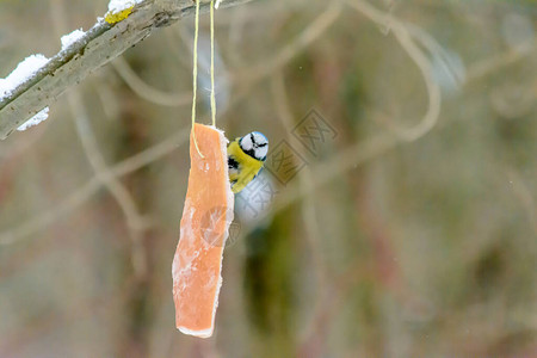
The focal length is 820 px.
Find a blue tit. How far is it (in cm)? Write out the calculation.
Location: (246, 159)
Endpoints: (233, 191), (258, 131)
Apparent span = √((258 − 233)² + (191 − 131)²) = 65 px
True span ≈ 8.4 cm
Depth = focal length × true span / apparent span = 820 × 8.4 / 65 = 106.0 cm
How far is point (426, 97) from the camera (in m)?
1.370
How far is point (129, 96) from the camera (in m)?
1.360
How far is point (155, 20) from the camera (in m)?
0.763
